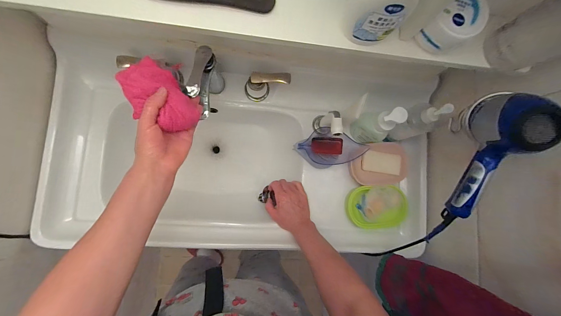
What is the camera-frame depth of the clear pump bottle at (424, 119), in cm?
55.3
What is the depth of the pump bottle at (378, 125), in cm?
58.1
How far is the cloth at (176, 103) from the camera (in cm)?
39.6
